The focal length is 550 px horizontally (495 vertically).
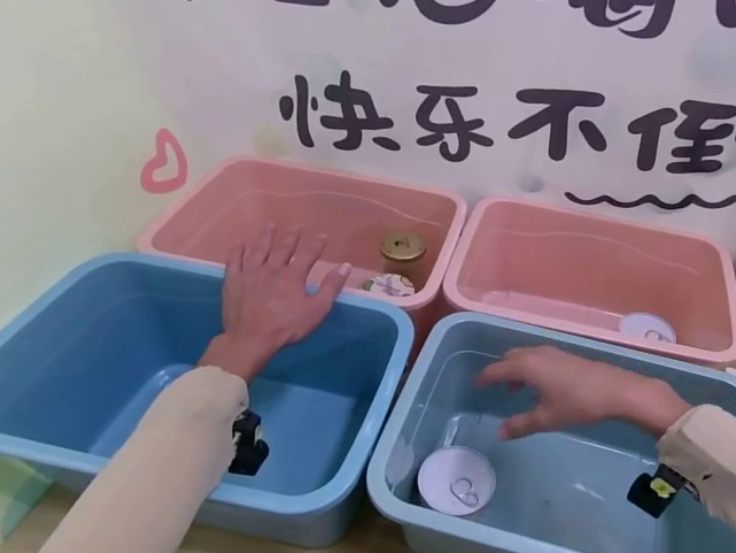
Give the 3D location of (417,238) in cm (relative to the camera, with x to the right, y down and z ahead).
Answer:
(6.1, -5.1, 67.6)

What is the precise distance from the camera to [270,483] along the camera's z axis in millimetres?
730

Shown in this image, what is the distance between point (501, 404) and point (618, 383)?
0.26 m

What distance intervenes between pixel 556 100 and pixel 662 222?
220mm

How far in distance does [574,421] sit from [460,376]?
211 mm

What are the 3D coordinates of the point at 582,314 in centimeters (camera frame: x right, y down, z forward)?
(28.5, 5.6, 69.3)

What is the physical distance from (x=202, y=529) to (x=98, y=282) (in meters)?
0.28

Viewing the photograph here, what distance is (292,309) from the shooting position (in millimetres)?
528

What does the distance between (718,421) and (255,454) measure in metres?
0.35

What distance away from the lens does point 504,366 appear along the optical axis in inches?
17.09

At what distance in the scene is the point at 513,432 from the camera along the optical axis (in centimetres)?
42.9

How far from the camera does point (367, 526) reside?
0.57m

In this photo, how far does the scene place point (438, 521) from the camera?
0.40 m

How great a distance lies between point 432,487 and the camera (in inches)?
20.29

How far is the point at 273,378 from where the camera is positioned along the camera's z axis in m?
0.70

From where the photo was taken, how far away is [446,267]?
60.1 cm

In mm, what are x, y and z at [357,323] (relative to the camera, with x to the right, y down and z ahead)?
(-9, 53, 572)
